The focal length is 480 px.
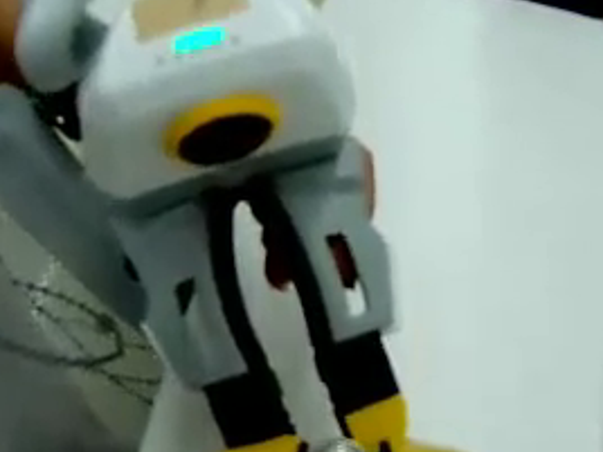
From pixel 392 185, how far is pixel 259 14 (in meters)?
0.245

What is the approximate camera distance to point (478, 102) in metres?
0.387

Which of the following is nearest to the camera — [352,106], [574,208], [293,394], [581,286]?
[352,106]

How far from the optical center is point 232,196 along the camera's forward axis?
0.154 m

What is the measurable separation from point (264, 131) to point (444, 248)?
0.210m

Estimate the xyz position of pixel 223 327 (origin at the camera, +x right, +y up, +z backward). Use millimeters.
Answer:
(-24, -31, -141)

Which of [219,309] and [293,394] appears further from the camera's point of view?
[293,394]

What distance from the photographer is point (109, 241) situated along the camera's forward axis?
0.227m

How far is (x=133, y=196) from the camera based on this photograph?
129mm

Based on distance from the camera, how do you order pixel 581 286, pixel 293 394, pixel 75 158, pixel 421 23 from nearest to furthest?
1. pixel 75 158
2. pixel 293 394
3. pixel 581 286
4. pixel 421 23

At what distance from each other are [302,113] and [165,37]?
0.038 m

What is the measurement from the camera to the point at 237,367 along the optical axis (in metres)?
0.139

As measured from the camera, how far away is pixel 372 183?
159 millimetres

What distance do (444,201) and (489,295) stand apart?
0.078 m

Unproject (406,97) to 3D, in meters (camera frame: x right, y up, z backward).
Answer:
(0.089, 0.110, -0.389)

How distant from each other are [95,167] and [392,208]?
0.231 metres

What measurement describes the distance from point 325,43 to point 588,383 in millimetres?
244

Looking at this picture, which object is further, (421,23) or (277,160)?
(421,23)

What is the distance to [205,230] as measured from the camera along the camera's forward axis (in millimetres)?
145

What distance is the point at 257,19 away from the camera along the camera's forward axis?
91 mm

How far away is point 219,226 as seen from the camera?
15.1 cm

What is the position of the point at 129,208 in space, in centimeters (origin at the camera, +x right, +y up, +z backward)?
(-5.3, 0.5, -13.9)
